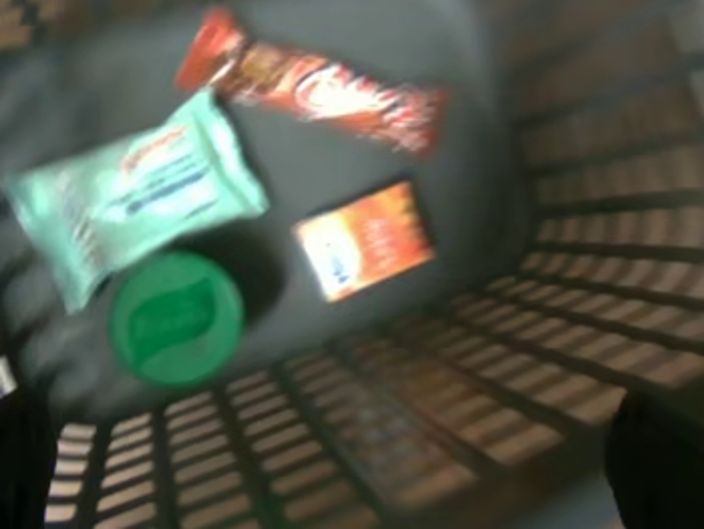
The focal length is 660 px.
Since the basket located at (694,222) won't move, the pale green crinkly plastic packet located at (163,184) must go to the right in the image to meet it.
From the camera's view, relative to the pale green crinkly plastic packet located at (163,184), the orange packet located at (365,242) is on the right.
